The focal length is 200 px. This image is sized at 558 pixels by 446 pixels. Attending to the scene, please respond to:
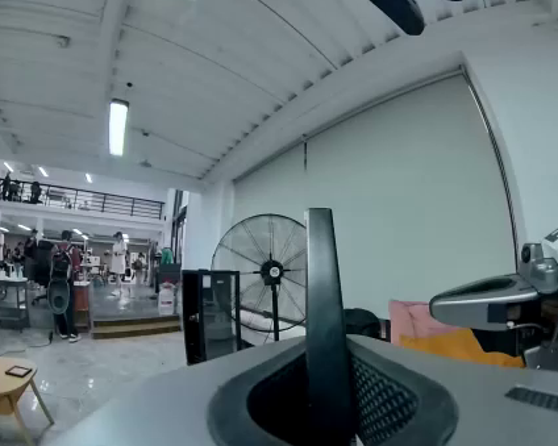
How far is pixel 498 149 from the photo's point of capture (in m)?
0.78

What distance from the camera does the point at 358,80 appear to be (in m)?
1.48

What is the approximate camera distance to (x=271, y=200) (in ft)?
8.65

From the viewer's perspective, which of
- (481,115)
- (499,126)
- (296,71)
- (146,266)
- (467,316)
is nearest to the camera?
(467,316)

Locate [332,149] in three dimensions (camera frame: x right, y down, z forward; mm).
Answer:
(524, -773, 1952)

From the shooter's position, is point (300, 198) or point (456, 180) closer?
point (456, 180)

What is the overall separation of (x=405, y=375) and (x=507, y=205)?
5.021 feet

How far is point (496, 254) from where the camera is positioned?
2.495ft

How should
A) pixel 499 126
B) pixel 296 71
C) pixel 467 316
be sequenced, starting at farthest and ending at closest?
pixel 296 71 > pixel 499 126 > pixel 467 316

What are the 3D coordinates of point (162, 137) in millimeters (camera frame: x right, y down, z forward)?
(-1745, -1249, 2776)

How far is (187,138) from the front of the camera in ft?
9.41

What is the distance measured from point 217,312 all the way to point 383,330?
147.9 cm

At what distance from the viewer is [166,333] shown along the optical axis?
2843 mm

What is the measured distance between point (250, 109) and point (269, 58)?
0.76 meters

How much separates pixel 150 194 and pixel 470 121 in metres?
7.82

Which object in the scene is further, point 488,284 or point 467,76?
point 467,76

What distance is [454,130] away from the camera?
1043mm

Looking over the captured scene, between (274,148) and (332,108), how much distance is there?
0.98 meters

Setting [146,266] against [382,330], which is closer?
[382,330]

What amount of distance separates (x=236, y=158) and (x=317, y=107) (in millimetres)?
1532

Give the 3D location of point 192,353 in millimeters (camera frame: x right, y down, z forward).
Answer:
(-972, 1332, 1859)

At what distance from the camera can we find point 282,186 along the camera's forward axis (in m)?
2.50

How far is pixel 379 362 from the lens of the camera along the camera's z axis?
61 millimetres
